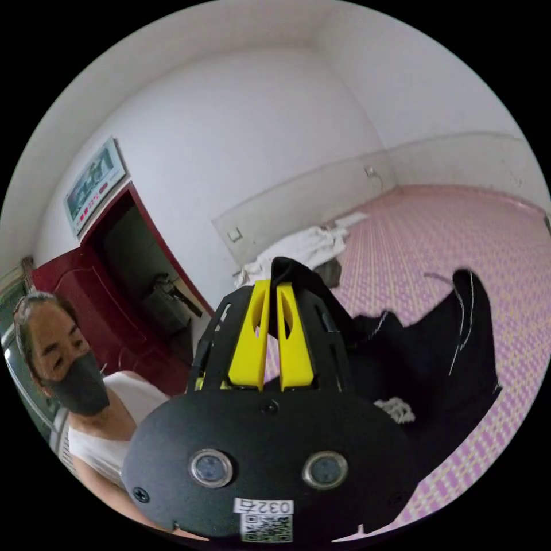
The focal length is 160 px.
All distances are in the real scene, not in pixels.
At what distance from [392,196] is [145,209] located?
2.258 metres

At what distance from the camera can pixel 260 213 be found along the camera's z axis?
4.000ft

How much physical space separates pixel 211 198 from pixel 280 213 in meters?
0.564

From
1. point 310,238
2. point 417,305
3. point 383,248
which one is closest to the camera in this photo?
point 417,305

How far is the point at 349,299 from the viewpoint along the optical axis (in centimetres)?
53.8

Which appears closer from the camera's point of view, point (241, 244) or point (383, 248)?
point (383, 248)

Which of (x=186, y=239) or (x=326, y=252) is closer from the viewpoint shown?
(x=326, y=252)

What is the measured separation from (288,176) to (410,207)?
3.211 ft

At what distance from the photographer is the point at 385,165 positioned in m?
1.182

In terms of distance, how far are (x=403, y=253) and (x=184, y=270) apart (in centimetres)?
152.9

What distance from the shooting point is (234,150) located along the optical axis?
1.000m

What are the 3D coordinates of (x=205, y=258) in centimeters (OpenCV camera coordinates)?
(-56.7, -19.2, 128.6)

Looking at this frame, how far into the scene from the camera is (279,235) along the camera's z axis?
4.315ft

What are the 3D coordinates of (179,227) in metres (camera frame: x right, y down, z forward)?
(-0.763, -0.439, 1.155)

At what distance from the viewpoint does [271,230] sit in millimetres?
1284

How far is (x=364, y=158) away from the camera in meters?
1.143

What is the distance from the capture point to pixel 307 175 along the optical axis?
1.158 metres

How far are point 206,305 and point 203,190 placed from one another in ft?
3.277

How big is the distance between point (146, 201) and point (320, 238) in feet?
4.660

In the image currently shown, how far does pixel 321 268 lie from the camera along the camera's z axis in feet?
2.570

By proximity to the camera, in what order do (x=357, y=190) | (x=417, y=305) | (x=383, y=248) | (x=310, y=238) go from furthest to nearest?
(x=357, y=190), (x=310, y=238), (x=383, y=248), (x=417, y=305)

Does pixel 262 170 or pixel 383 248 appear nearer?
pixel 383 248

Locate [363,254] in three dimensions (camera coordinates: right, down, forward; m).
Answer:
(0.446, -0.133, 0.726)
